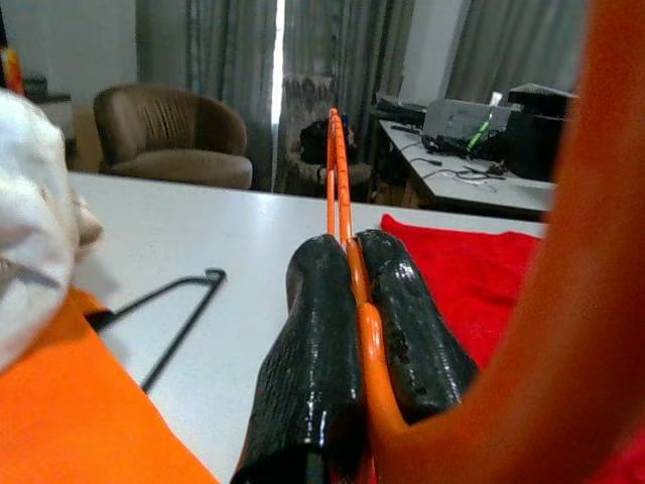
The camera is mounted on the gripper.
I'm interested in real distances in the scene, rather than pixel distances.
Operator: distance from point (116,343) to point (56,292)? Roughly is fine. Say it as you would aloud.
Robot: nine centimetres
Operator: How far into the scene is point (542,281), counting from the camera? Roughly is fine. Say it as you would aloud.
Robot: seven centimetres
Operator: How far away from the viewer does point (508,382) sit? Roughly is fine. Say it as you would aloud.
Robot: six centimetres
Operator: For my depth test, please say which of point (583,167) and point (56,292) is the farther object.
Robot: point (56,292)
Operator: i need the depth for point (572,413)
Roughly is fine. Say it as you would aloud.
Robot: six centimetres
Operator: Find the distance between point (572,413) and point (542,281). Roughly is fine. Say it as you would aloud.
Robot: two centimetres
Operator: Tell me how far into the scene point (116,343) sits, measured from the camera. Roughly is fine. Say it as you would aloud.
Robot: thirty-three centimetres
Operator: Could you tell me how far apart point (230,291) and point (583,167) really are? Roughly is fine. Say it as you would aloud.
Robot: thirty-nine centimetres
